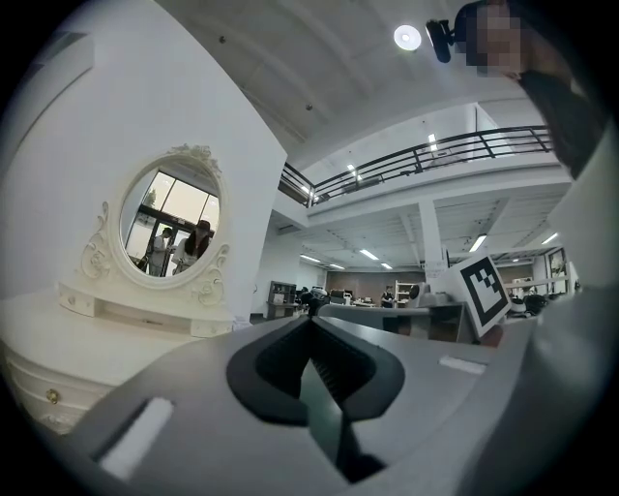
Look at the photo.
Give me the depth of the spot at (336, 170). Answer: Approximately 4.37 metres.
What distance separates the spot at (231, 256) from the camera? Answer: About 0.72 metres from the camera.
Report the depth difference of the spot at (372, 300) with respect to the spot at (358, 120). Answer: Close to 1.91 metres.
how far is the spot at (358, 120) from the spot at (372, 300) in real life Answer: Straight line: 6.21 metres.
Tell me the depth offset from the spot at (186, 279) to the spot at (389, 136). Answer: Something like 2.85 metres.
How far is the spot at (327, 114) from where the picture was taken? Answer: About 3.47 metres from the camera.
